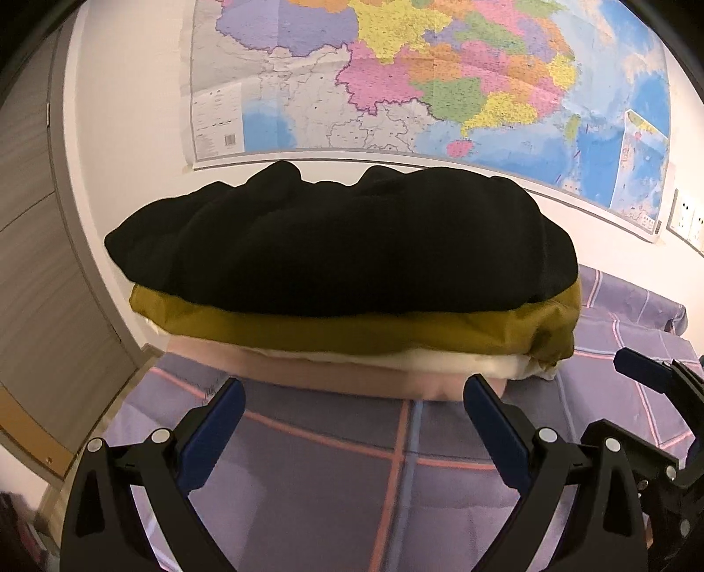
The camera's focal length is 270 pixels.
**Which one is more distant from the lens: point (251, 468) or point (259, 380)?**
Point (259, 380).

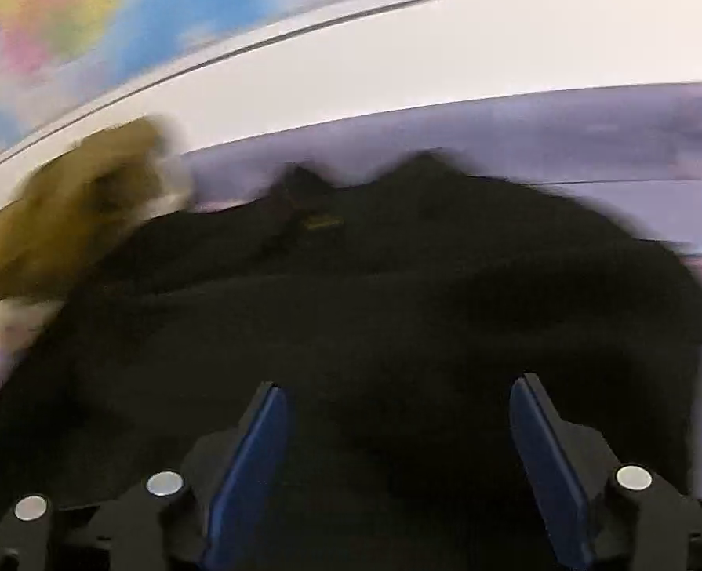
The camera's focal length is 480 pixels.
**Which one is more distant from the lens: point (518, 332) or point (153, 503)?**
Point (518, 332).

